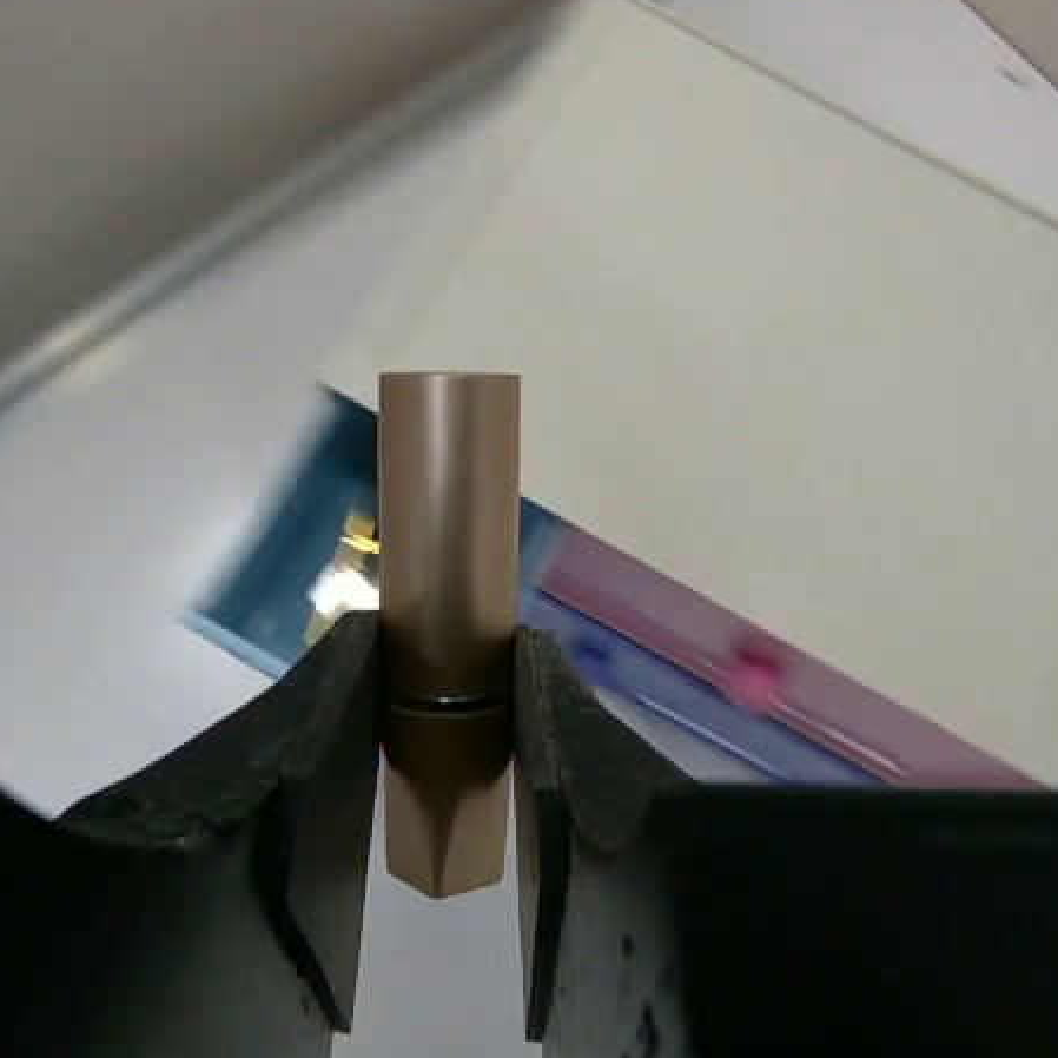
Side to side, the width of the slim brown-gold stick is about 2.0 cm.
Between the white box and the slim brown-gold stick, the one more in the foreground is the slim brown-gold stick.
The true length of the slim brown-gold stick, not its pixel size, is 7.8 cm.
